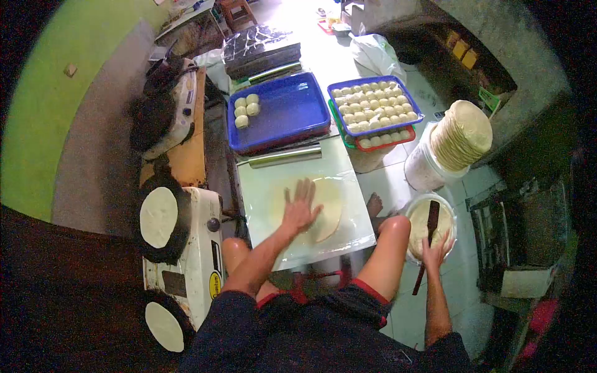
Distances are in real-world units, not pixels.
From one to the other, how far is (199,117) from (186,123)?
7.2 cm

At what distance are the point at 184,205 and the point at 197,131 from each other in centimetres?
40.3

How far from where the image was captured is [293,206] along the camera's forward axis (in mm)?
597

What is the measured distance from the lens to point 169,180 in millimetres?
640

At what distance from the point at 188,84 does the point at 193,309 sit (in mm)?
1095

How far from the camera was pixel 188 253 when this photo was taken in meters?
0.553

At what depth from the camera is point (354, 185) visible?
595mm

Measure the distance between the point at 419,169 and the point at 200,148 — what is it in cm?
107.0

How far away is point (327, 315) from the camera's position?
462 millimetres

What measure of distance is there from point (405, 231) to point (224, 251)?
2.013ft

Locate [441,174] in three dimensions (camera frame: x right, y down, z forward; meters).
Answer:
(0.699, -0.058, 0.700)

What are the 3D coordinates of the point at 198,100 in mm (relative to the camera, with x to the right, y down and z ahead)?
(-503, -462, 854)

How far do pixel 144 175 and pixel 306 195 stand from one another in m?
0.670

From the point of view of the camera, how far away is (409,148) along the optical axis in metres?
1.094

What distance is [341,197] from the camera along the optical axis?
1.950ft

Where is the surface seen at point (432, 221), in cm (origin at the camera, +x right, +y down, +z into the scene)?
(56.4, 14.2, 61.2)

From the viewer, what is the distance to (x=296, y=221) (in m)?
0.571

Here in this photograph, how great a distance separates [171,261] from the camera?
544 mm
